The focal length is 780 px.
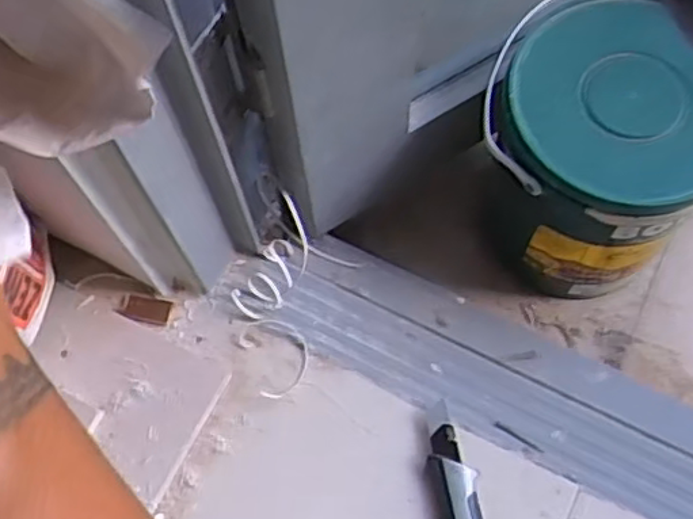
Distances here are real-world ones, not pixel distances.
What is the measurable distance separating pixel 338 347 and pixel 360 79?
0.226 metres

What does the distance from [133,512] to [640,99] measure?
0.442 m

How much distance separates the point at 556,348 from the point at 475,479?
0.155 meters

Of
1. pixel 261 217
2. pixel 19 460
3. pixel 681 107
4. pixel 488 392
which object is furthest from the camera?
pixel 261 217

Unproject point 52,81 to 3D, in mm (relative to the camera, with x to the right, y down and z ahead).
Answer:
(-127, -77, 339)

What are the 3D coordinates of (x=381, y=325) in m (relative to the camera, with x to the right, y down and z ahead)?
(0.029, 0.054, 0.629)

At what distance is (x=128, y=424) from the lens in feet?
1.962

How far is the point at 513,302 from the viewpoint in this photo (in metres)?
0.698

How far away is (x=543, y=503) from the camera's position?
57.5 centimetres

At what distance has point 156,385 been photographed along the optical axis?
2.005 feet

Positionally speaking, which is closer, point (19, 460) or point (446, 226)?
point (19, 460)

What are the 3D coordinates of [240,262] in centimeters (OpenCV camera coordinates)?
(-8.8, 0.2, 65.1)

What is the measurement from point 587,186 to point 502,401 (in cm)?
18.9

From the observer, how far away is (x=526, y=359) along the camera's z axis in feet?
2.115

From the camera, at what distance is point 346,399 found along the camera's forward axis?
0.608m

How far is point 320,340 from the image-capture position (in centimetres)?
62.8

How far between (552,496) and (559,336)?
0.152m

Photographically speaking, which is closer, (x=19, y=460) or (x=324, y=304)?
(x=19, y=460)

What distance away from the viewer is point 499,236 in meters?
0.673

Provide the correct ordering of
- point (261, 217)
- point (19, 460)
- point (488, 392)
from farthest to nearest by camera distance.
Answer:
point (261, 217)
point (488, 392)
point (19, 460)

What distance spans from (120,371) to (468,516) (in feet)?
0.953

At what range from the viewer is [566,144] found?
0.529 m
